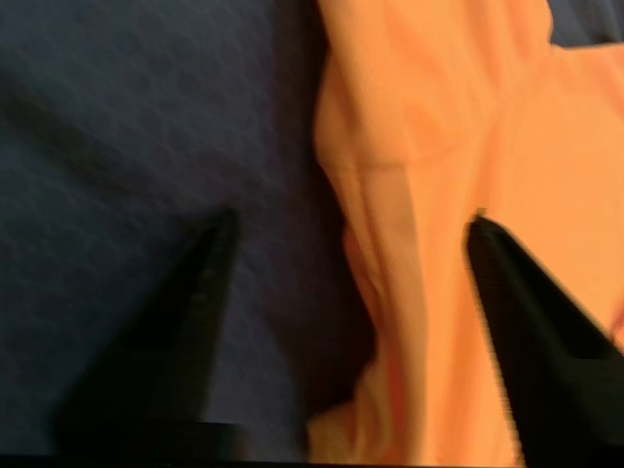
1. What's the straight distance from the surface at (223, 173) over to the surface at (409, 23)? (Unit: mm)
Around 87 mm
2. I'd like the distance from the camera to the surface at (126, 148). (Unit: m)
Around 0.092 m
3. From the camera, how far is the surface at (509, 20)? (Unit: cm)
Around 19.5 cm
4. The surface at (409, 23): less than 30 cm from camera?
Yes
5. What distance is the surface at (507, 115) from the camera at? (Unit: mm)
Around 198 mm
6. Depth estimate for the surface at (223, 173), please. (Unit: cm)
Around 10.9 cm
